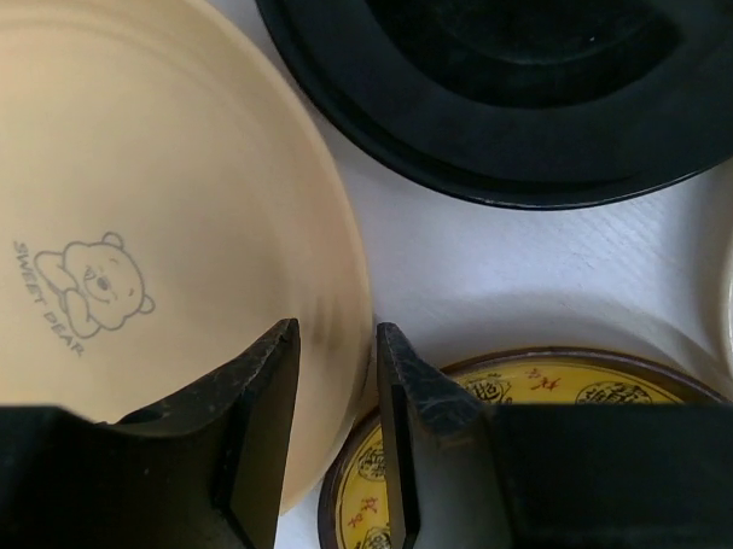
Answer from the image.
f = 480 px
Of point [720, 63] and point [401, 410], which has the smaller depth?
point [401, 410]
Find the distance between point [379, 106] and the camera.
~122 mm
Please estimate how far point [720, 63] lies from point [605, 397].
~97 mm
If I drew a straight line from point [379, 106] to point [131, 383], how long would it be?
~132 mm
Work out how far point [605, 397] is from the camera's viewpoint.
~151 mm
When you look at this picture and think about how far things are from the camera, which would you say is nearer, point [711, 302] or point [131, 383]?
point [711, 302]
How far does the camera sit from point [370, 27]?
~117 mm
